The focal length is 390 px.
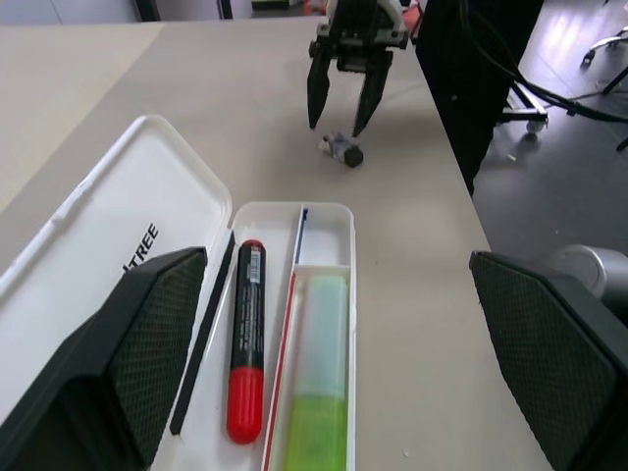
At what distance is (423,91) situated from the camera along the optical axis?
44.6 centimetres

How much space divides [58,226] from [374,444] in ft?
0.550

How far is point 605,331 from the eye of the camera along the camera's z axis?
2.44 inches

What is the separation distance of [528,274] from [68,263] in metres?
0.166

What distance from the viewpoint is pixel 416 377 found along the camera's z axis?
0.668ft

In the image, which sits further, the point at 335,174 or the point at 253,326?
the point at 335,174

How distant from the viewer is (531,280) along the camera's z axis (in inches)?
2.98

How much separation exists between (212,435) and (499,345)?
15.5 cm

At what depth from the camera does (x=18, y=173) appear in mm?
383

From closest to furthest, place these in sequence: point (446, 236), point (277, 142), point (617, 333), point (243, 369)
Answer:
point (617, 333) → point (243, 369) → point (446, 236) → point (277, 142)

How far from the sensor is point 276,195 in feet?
1.053

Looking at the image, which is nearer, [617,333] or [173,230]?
[617,333]

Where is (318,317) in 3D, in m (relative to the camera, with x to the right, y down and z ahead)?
(0.003, 0.047, 0.229)

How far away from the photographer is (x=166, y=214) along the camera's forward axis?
216 mm

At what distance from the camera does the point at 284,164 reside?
13.89 inches

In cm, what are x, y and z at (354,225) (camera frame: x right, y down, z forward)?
(3.1, -0.9, 29.1)

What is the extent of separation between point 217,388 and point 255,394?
0.090ft

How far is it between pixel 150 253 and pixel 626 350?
7.56 inches

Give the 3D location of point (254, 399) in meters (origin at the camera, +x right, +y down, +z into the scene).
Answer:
(-0.029, 0.080, 0.190)

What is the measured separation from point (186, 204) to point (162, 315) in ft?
0.555

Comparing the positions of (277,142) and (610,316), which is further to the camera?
(277,142)

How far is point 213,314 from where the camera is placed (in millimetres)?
228

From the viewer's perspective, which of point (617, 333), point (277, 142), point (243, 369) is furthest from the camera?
point (277, 142)
